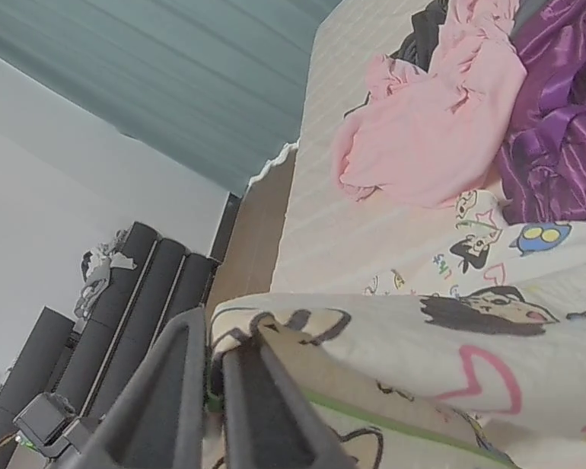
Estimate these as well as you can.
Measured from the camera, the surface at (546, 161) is 33.9cm away.
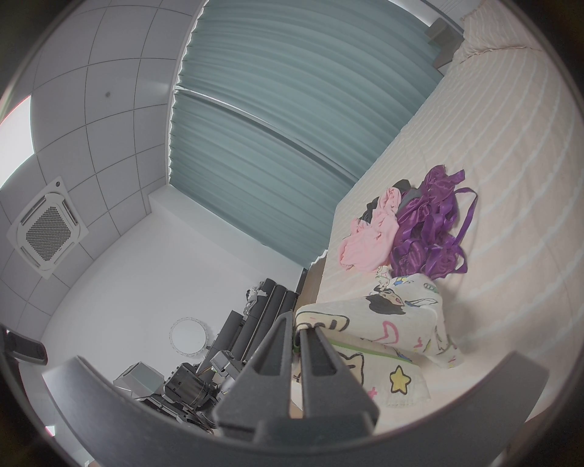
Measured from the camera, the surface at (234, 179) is 190.6cm away.
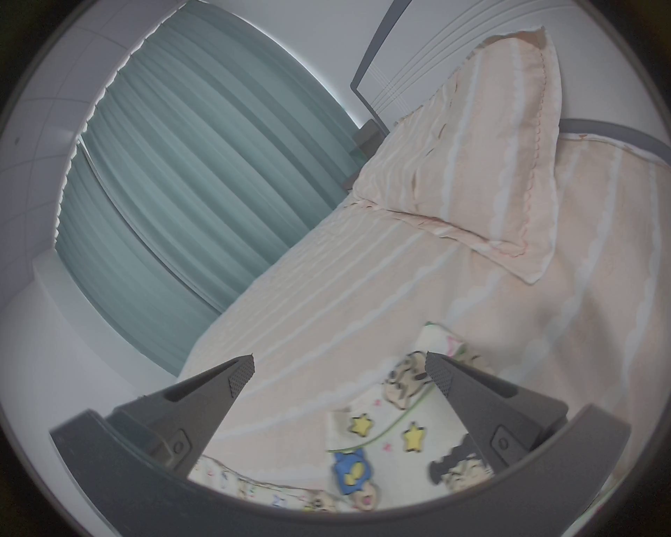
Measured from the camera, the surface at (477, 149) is 15.9cm away.
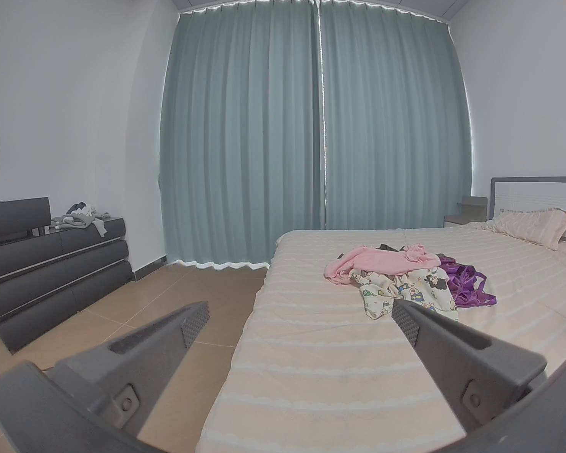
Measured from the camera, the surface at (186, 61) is 153.6cm away.
